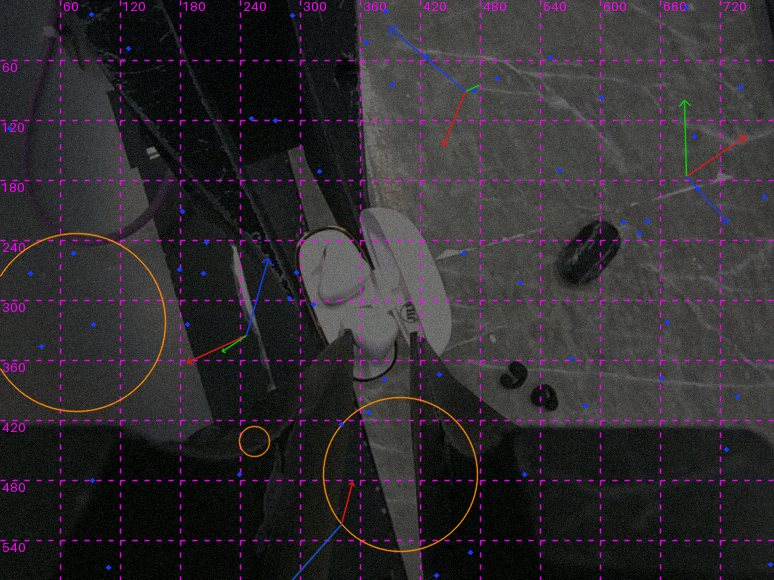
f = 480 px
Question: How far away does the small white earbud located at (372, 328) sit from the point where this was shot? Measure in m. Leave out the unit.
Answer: 0.146

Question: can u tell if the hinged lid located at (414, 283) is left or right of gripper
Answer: right

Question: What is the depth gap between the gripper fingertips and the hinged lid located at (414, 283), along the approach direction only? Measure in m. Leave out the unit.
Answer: 0.012

